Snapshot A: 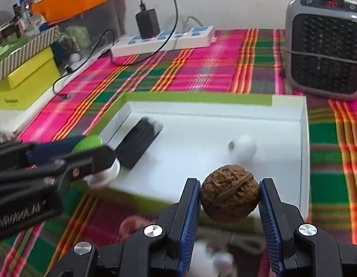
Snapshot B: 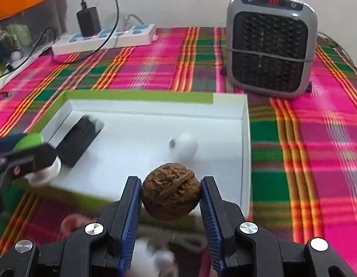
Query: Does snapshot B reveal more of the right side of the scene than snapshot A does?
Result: Yes.
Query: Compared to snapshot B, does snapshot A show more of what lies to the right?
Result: No.
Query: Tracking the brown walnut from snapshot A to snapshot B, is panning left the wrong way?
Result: No.
